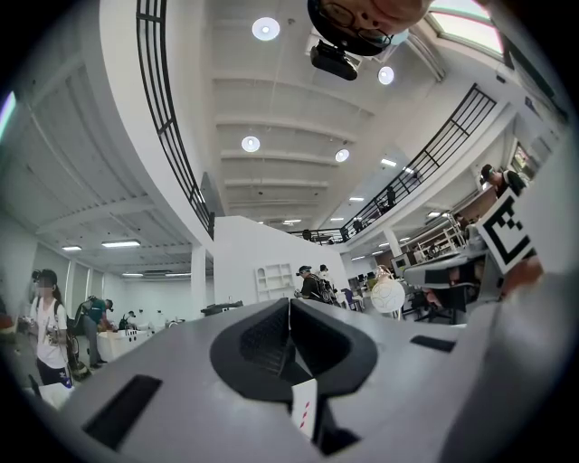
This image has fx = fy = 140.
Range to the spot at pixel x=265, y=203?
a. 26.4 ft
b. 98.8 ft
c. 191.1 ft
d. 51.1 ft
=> a
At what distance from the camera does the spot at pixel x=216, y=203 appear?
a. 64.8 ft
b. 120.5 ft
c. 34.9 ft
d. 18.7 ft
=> d
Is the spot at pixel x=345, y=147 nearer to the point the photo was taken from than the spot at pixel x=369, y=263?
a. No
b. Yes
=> b
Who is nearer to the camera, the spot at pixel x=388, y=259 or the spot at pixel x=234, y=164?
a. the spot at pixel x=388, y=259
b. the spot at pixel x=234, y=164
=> b
